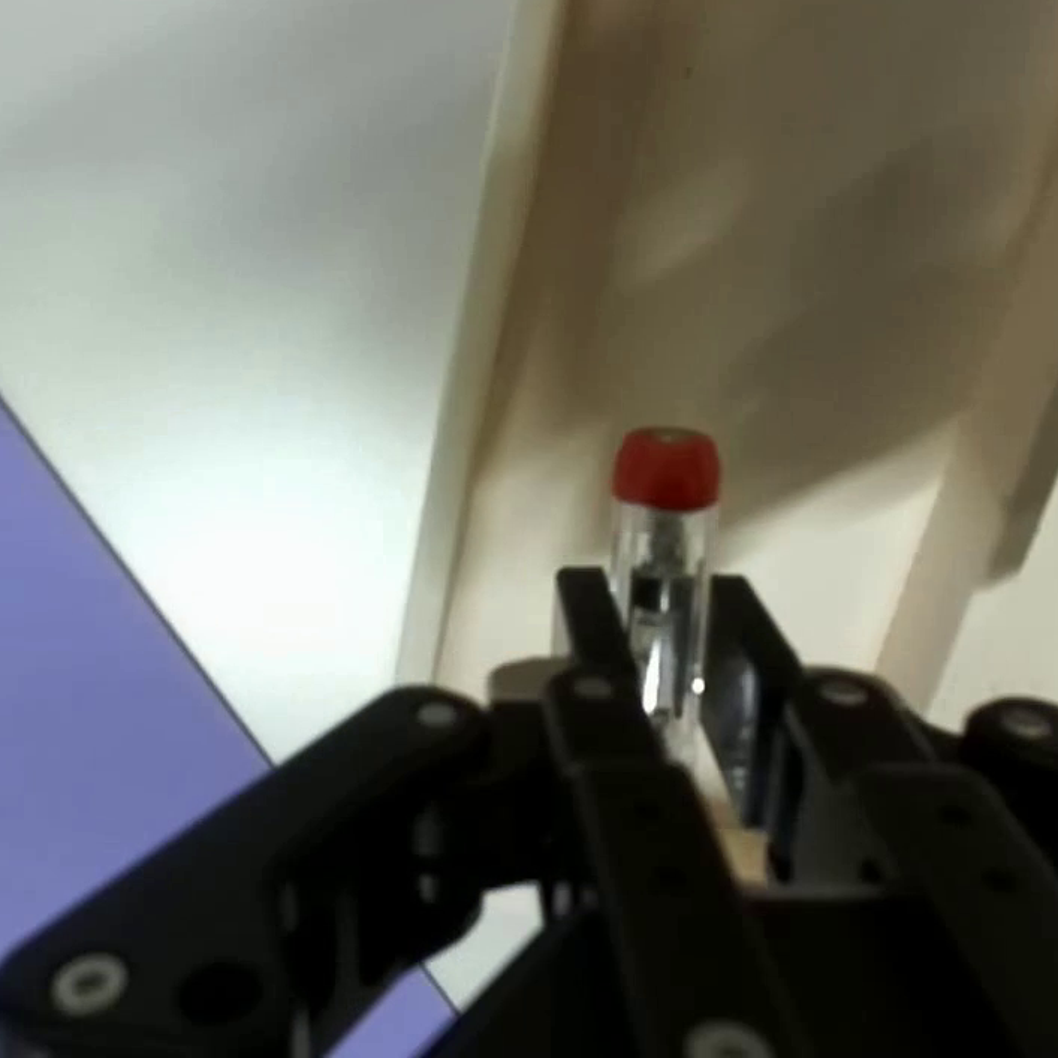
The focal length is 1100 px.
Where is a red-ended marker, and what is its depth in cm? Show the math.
Location: (671, 457)
Endpoints: (611, 574), (706, 581)
Size in the image = √((706 − 611)² + (581 − 574)²) = 95 px
Real size ≈ 1.4 cm
Depth = focal length × real size / size in the image = 1100 × 1.4 / 95 = 16.2 cm
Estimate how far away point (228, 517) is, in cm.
19.9
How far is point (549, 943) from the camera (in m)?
0.091
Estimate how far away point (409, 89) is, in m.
0.173
